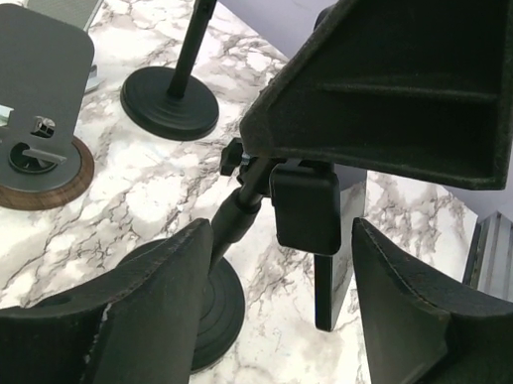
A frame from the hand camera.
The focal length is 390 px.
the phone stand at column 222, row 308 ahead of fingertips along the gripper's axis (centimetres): 4.3
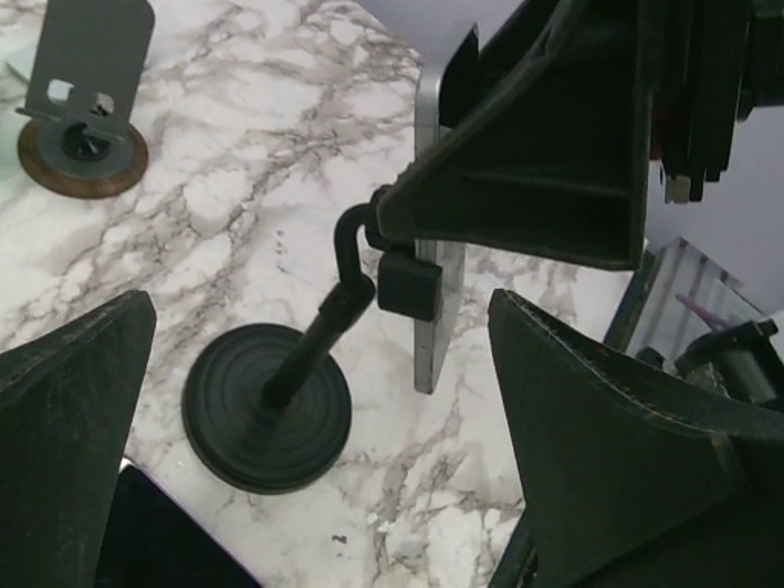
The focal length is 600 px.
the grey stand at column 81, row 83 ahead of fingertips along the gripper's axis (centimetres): 25.2
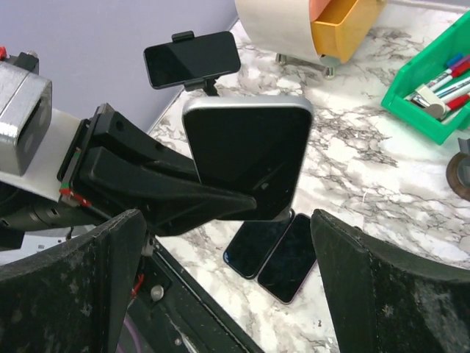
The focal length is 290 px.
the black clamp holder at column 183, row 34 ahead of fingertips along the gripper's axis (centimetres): 38.6
